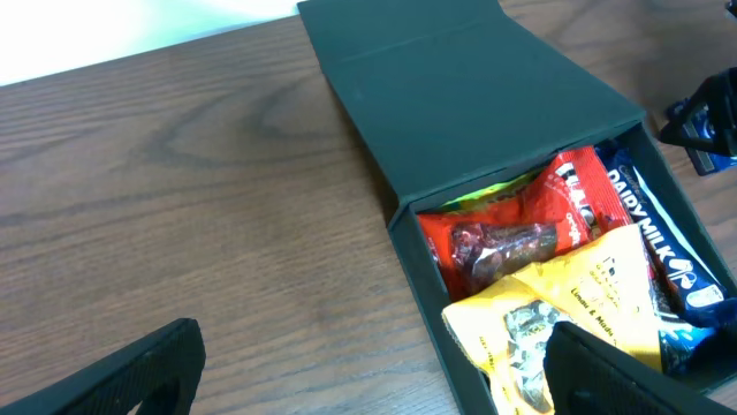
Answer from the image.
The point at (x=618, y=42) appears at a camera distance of 39.4 centimeters.
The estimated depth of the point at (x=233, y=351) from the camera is 28.9 centimeters.
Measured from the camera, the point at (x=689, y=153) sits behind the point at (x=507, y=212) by 7.6 centimeters.
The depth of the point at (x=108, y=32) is 34.0 centimeters.
